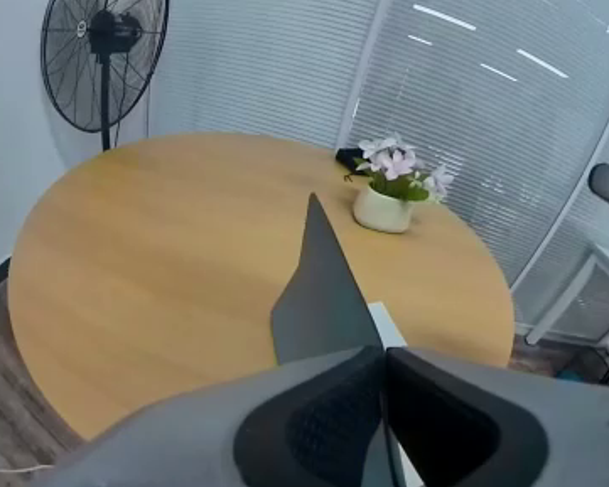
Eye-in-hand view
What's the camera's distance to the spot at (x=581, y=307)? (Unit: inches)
Estimated at 37.2 in.
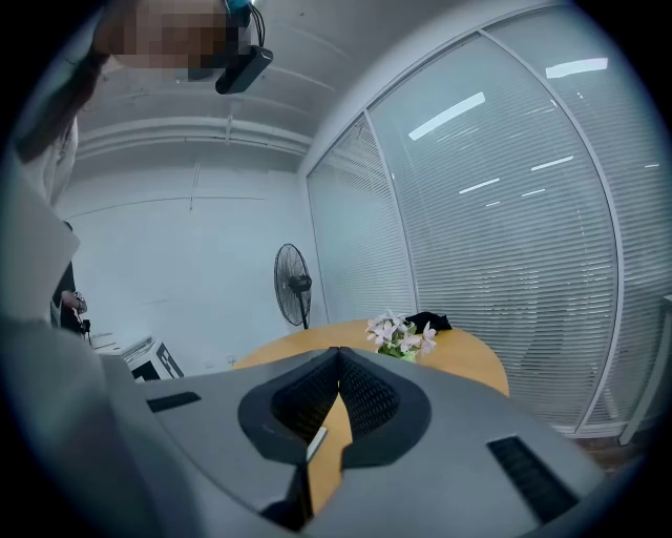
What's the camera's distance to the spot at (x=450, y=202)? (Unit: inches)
Estimated at 27.4 in.
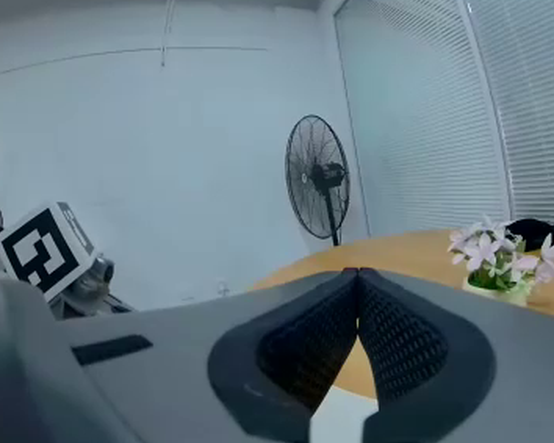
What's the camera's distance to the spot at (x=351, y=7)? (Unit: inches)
Estimated at 47.4 in.
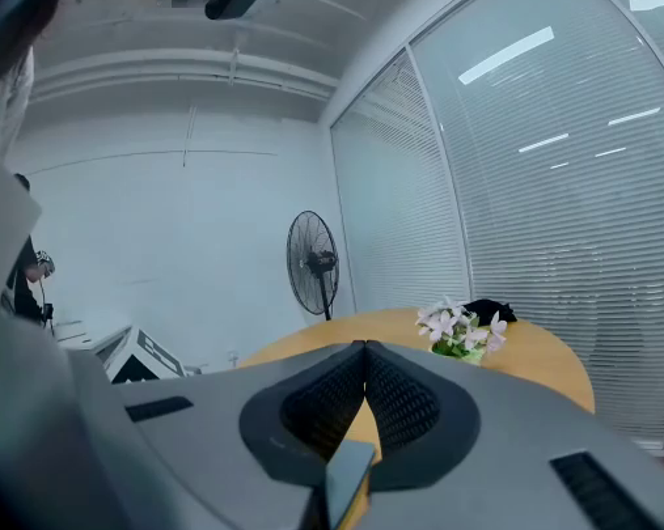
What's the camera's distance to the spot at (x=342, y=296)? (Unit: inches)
Estimated at 72.4 in.
